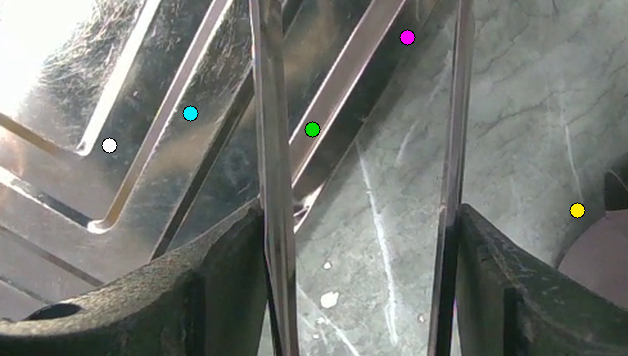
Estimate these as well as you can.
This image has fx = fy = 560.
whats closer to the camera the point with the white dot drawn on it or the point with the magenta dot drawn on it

the point with the magenta dot drawn on it

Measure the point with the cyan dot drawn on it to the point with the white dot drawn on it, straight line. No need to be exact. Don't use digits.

four centimetres

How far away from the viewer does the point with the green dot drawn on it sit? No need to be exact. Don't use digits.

twenty-one centimetres

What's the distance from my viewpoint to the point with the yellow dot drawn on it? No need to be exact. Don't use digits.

twenty centimetres

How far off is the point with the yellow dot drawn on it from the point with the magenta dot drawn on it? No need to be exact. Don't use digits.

nine centimetres

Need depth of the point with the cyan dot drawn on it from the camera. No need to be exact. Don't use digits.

twenty-one centimetres

